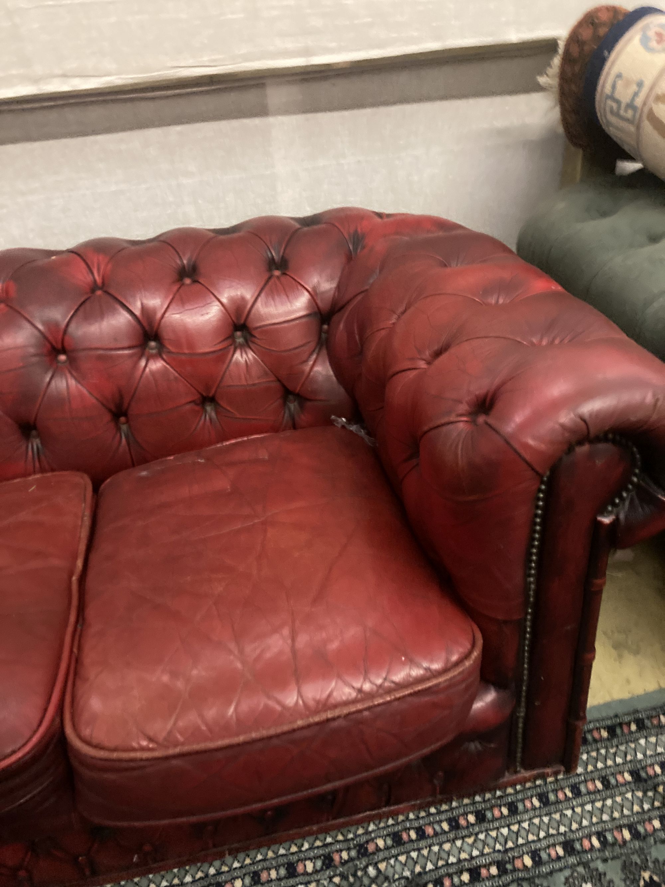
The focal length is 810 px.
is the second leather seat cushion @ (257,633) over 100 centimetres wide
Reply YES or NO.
NO
